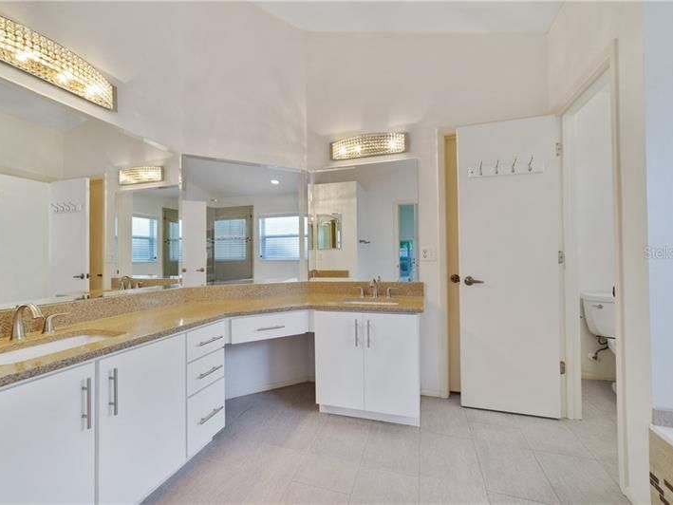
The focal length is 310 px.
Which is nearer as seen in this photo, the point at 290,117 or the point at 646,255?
the point at 646,255

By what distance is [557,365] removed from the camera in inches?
83.7

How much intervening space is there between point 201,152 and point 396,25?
1808 millimetres

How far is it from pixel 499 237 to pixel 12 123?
9.05 feet

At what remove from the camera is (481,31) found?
2325 millimetres

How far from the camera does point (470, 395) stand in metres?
2.29

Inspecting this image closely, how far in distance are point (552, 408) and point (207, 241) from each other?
8.91 ft

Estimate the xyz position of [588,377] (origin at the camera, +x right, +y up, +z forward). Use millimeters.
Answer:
(2215, -1102, 2788)

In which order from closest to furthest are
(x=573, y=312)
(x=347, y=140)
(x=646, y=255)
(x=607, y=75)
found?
(x=646, y=255) < (x=607, y=75) < (x=573, y=312) < (x=347, y=140)

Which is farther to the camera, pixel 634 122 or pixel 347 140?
pixel 347 140

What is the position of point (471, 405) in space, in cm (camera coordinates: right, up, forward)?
(98, -112, 229)

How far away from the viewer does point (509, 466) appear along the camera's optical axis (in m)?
1.66

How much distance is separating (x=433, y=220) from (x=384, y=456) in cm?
164

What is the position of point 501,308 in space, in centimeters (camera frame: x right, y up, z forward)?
(117, -40, 223)

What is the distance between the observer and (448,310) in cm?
253

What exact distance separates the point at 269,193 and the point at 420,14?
176cm

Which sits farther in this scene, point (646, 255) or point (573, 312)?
point (573, 312)

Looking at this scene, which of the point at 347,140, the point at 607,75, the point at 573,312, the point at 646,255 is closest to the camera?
the point at 646,255

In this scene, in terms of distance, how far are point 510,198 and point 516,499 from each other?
1742mm

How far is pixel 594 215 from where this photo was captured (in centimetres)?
283

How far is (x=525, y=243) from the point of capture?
2179 millimetres

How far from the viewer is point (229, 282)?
2457 millimetres

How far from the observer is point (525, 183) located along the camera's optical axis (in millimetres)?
2181
